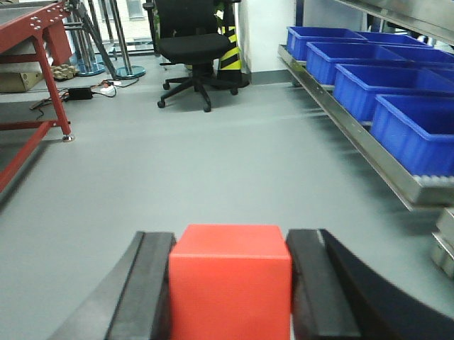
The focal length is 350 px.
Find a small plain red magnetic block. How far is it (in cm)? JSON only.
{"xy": [230, 270], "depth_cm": 9.6}
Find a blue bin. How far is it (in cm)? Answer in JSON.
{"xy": [413, 127], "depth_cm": 117.7}
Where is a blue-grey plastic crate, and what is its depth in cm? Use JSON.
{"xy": [358, 83], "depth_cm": 153.2}
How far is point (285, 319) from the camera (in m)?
0.099
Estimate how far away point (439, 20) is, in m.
1.003
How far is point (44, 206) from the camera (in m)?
1.726
